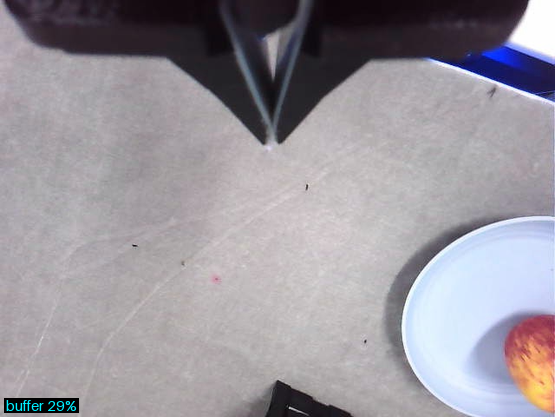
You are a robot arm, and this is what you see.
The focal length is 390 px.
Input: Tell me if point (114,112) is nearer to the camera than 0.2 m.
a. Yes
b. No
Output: b
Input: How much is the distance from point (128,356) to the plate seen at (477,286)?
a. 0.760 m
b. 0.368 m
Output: b
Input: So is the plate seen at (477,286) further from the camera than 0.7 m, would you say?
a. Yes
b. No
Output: b
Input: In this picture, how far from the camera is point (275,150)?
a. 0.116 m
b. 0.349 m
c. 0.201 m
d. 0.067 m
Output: b
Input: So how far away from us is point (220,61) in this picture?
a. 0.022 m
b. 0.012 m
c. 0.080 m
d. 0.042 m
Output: c
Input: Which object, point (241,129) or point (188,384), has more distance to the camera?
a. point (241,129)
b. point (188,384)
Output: b
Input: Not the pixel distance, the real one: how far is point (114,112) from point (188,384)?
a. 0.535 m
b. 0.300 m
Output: b
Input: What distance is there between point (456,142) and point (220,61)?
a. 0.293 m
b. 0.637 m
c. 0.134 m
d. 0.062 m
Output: a
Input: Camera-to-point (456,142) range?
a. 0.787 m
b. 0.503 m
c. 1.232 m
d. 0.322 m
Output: d
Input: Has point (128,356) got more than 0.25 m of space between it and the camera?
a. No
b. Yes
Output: b
